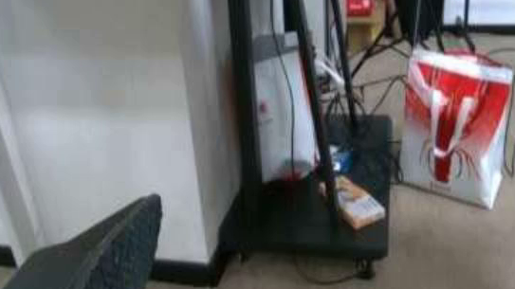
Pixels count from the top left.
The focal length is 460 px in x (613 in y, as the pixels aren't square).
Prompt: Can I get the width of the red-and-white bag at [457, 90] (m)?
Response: 0.27m.

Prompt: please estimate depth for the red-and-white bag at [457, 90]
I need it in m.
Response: 1.22m.

